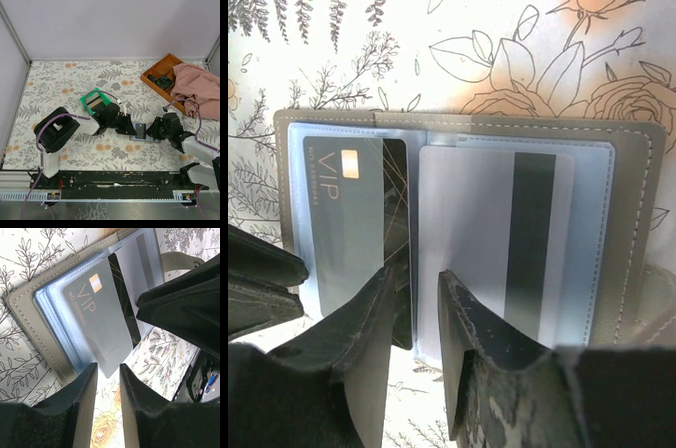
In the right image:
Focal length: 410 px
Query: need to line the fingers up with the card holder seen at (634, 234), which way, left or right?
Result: right
